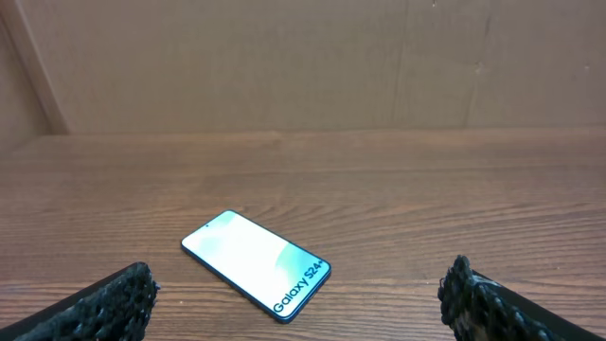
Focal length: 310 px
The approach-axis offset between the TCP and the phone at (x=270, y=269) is 0.158 m.
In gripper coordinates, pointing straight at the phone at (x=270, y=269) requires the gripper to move down.
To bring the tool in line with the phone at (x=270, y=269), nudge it left.
